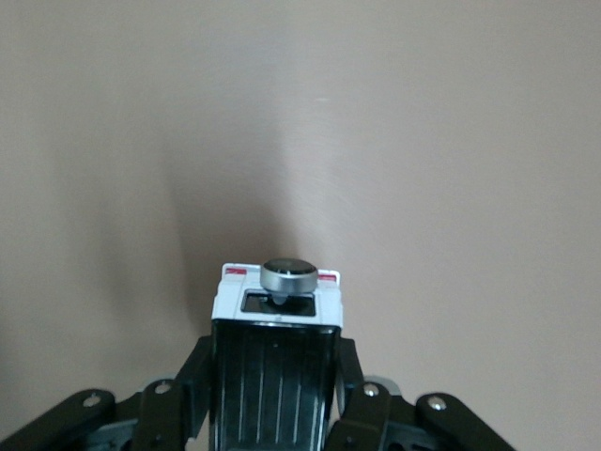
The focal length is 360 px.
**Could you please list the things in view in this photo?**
A white and black object with a round silver knob-like part, two black gripper arms with screws, and a plain beige surface.

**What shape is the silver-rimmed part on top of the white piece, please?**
Round, like a short disc.

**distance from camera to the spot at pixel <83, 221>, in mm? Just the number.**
210

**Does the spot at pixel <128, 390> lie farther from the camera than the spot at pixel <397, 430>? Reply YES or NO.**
YES

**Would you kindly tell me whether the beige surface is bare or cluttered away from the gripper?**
It is bare.

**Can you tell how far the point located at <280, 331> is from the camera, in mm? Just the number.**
128

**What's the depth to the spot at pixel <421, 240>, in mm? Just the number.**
235

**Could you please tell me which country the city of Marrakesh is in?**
Morocco

